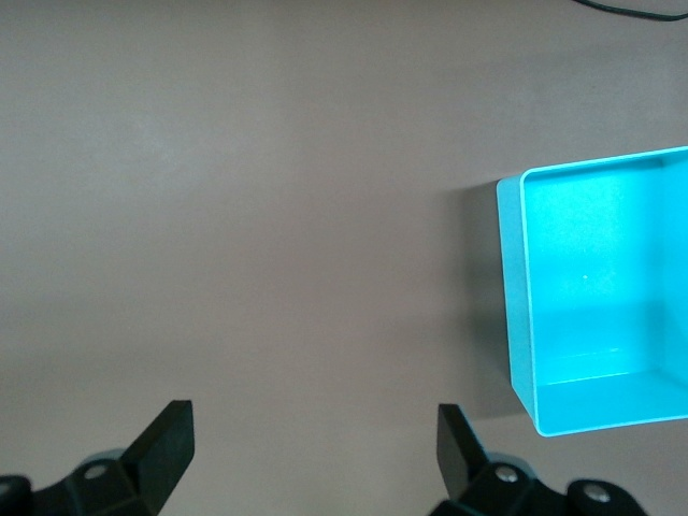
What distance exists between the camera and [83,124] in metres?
0.532

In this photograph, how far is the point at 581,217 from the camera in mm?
557

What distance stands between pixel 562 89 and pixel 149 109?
1.737ft

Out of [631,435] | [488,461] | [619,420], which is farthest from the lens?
[631,435]

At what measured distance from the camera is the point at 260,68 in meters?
0.521

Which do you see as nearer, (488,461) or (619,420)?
(488,461)

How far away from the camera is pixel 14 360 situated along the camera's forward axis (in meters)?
0.587

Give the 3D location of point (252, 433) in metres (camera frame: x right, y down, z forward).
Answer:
(-0.139, 0.257, 0.610)

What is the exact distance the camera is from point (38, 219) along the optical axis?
0.553m

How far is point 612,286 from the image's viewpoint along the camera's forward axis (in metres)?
0.574

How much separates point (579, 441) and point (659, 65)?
52.9cm

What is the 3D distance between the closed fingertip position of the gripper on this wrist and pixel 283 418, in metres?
0.482

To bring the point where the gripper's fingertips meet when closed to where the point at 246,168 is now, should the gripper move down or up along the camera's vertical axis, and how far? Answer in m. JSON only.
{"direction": "up", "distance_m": 0.179}

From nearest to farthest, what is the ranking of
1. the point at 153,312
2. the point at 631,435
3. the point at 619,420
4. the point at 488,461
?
the point at 488,461, the point at 619,420, the point at 153,312, the point at 631,435

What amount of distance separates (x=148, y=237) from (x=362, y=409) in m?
0.384

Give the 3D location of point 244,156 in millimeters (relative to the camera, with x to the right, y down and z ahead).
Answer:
(-133, -134, 540)

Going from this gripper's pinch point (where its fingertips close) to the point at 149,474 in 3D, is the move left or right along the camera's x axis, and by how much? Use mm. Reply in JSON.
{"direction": "left", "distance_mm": 45}

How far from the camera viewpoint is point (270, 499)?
2.066 ft

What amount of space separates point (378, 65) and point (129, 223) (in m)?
0.387

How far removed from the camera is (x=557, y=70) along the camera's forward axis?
524 millimetres

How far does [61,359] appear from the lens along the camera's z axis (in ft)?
1.927

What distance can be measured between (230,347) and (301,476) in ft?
0.746

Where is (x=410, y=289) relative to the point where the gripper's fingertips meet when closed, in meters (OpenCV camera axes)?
(0.098, -0.019, 0.409)

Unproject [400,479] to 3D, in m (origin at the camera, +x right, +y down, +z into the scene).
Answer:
(0.081, 0.333, 0.625)

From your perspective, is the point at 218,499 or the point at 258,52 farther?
the point at 218,499

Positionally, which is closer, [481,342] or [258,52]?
[258,52]

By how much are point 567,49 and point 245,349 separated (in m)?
0.579
